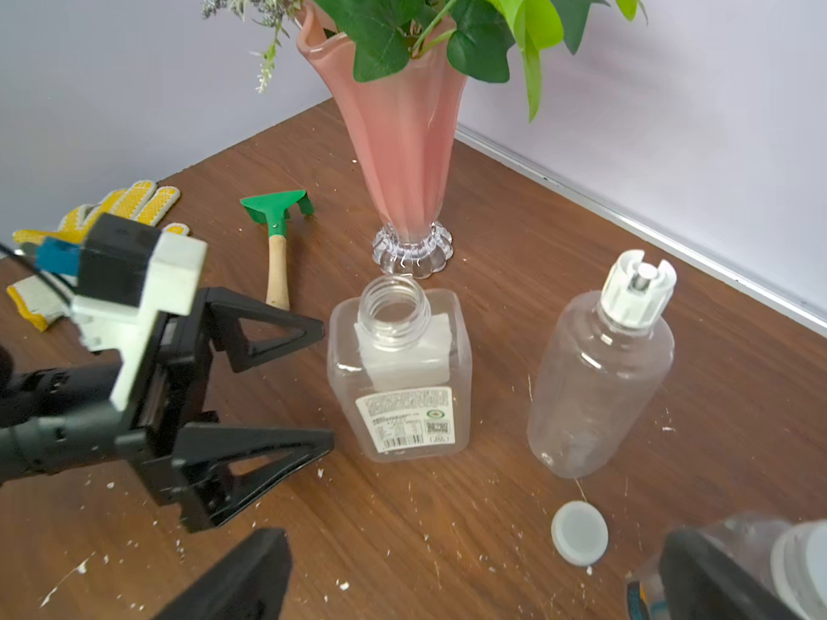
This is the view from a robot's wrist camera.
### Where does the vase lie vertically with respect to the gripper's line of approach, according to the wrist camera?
Up by 8.2 cm

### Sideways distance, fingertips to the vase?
Left by 4.6 cm

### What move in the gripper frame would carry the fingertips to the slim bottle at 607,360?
Right by 8.6 cm / down by 3.7 cm / forward by 13.9 cm

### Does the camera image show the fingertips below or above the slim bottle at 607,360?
Below

